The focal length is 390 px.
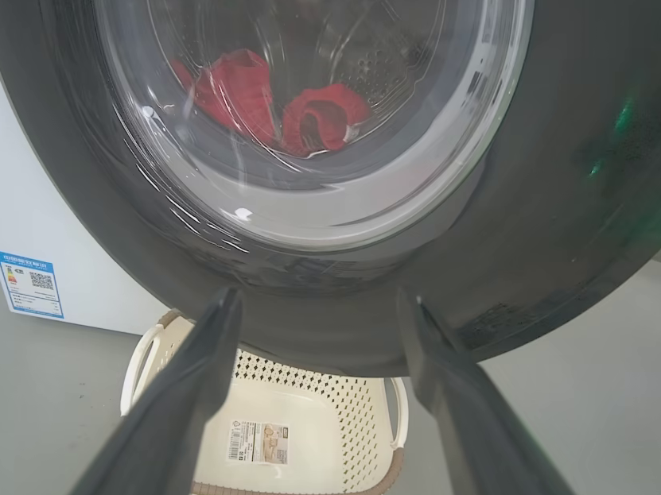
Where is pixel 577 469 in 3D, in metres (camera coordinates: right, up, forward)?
(0.416, -0.376, 0.640)

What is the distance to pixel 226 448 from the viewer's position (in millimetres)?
460

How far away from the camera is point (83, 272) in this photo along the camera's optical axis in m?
0.45

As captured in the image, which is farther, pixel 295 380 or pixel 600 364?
pixel 600 364

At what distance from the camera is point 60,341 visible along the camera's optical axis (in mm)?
483

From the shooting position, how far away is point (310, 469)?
47.9 centimetres

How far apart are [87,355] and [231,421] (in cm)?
20.4

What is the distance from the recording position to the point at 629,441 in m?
0.74

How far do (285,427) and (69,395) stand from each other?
265 mm

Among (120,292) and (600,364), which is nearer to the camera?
(120,292)

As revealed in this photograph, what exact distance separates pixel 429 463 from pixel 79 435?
45.9 centimetres

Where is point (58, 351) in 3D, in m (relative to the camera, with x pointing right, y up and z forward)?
(-0.343, -0.132, 0.473)

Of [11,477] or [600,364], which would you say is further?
[600,364]

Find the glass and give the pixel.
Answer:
(240,95)

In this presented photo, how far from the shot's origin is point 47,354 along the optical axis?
1.524 feet

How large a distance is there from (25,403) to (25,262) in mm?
160

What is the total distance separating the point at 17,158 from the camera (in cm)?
36.7

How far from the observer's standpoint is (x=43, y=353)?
1.522ft
